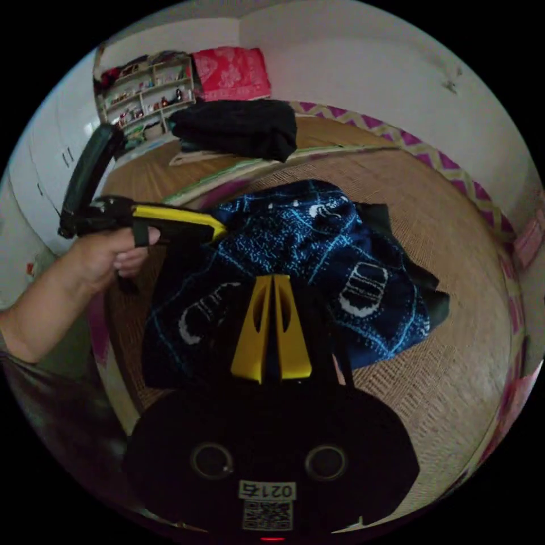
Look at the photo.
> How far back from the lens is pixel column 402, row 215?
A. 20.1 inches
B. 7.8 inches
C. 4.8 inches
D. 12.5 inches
D
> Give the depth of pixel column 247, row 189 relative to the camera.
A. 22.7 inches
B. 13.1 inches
B
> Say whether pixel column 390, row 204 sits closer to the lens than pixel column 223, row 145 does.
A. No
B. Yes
B
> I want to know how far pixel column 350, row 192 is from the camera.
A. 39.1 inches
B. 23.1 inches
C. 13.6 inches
C
